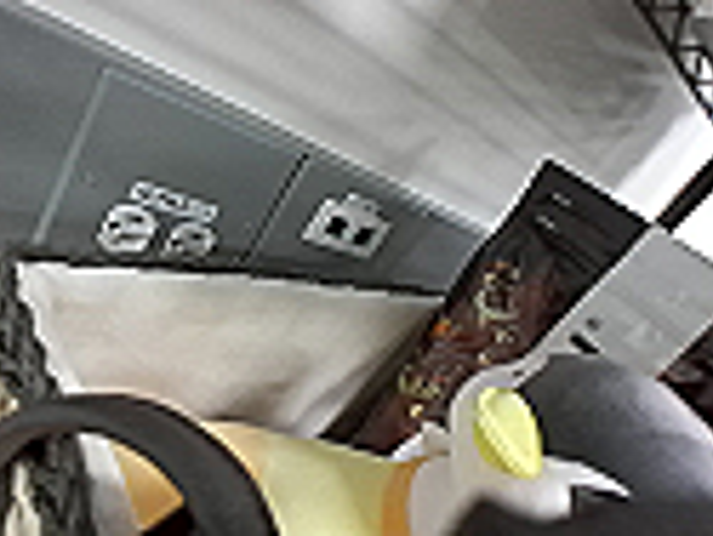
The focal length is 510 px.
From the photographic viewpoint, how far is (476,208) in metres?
0.513

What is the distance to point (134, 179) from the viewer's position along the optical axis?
275 mm

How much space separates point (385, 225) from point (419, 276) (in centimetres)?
8.4

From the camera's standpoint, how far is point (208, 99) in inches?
11.60

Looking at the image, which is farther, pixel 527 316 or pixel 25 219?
pixel 527 316

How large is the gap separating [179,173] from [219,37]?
88 mm

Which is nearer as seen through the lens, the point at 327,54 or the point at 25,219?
the point at 25,219

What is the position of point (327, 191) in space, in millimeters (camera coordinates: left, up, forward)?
(20, 52, 349)

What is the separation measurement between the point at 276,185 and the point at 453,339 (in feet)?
0.546

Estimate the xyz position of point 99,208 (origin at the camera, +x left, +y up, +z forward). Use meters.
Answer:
(0.143, 0.034, 0.274)

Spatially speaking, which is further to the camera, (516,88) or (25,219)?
(516,88)

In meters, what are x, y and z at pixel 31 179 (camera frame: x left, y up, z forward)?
(0.166, 0.045, 0.247)

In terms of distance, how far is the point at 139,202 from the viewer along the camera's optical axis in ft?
0.933

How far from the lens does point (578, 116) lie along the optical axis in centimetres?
50.8

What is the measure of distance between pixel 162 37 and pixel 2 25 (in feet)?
0.301

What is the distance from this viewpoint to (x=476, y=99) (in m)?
0.432

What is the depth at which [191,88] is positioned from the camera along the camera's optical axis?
29.2 centimetres

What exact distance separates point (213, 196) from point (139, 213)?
45 millimetres

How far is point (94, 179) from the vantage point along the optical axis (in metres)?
0.264

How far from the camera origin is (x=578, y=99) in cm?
49.4

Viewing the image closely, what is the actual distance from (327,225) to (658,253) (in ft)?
0.671
